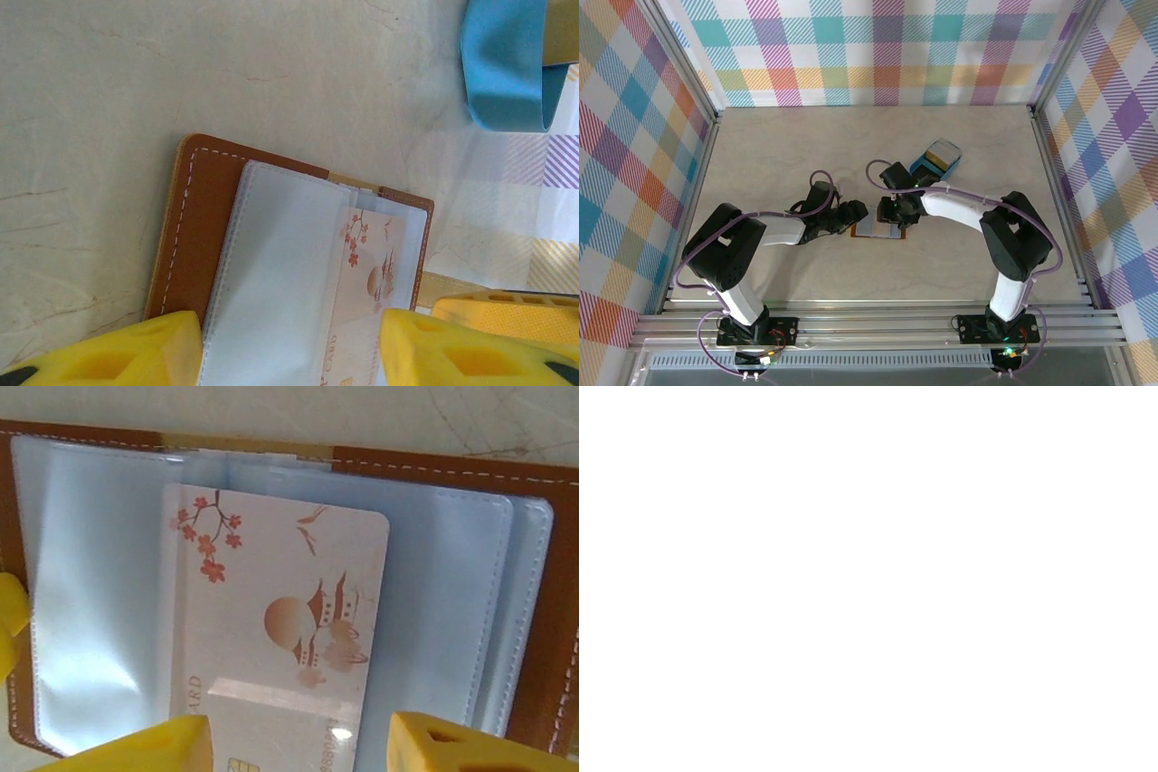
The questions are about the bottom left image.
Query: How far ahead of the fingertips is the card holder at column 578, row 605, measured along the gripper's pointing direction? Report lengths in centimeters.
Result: About 2 centimeters
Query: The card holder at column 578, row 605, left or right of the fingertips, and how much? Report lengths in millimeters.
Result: 58 millimeters right
